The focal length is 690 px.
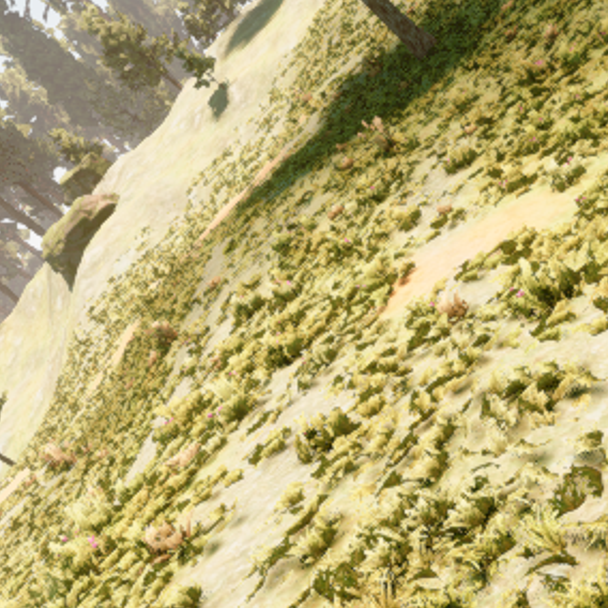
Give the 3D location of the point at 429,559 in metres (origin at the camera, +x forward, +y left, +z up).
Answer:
(3.80, -0.69, -1.34)

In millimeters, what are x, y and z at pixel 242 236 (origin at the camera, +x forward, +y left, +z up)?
(17046, 1377, 1708)

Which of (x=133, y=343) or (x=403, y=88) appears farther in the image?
(x=133, y=343)

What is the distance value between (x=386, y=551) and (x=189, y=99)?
49135 mm

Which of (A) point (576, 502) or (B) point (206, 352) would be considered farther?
(B) point (206, 352)

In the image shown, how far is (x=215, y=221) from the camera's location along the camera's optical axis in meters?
30.4

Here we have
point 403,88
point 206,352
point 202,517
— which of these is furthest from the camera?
point 403,88

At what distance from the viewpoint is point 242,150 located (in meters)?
36.7

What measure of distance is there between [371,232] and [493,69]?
5690 millimetres

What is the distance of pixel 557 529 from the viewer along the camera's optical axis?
3.38 metres

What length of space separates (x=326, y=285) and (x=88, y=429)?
15040 mm

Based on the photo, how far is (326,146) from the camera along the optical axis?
61.1 ft

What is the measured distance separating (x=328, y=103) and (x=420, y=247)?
16.4m

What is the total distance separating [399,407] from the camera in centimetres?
601

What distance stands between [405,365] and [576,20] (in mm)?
10160

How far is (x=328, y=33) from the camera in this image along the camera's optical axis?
3171 centimetres

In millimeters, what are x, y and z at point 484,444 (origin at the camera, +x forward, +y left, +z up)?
(4632, -1236, -930)

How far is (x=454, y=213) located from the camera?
9981 mm

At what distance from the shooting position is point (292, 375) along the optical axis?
868 cm

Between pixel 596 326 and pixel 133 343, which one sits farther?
pixel 133 343

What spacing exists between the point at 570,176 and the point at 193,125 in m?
40.0

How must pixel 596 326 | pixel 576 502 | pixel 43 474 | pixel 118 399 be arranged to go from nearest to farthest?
pixel 576 502 → pixel 596 326 → pixel 118 399 → pixel 43 474

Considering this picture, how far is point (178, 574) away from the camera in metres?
5.72
